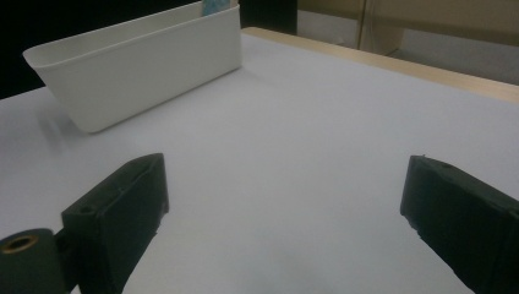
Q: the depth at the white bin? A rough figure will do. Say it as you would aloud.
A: thirty-one centimetres
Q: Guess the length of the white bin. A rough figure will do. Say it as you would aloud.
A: twenty-six centimetres
